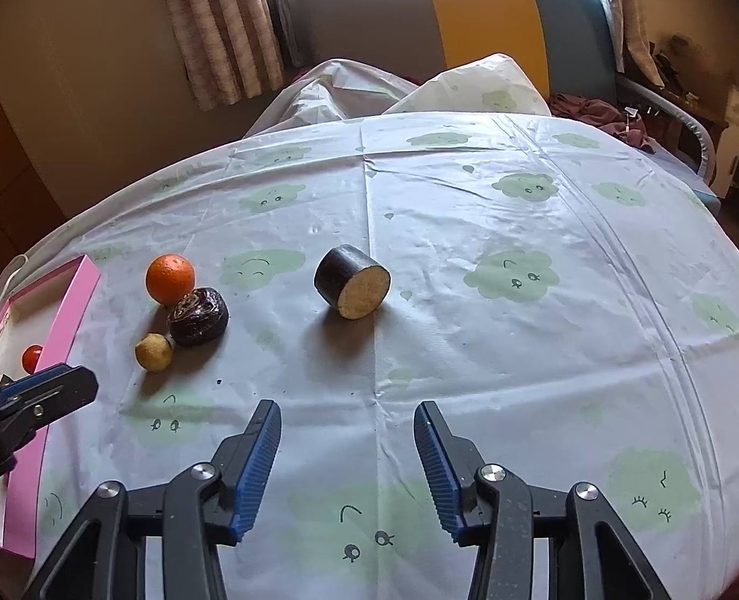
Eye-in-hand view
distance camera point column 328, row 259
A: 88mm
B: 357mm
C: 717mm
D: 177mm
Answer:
D
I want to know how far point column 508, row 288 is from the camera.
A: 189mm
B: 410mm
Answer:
A
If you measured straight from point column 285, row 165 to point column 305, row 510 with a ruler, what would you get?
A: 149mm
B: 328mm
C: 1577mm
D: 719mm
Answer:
B
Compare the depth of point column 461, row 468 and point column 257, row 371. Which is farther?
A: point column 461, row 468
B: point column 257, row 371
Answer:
B
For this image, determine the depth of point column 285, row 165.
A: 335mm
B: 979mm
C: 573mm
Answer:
A
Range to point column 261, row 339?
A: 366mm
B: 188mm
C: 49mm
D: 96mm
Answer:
B
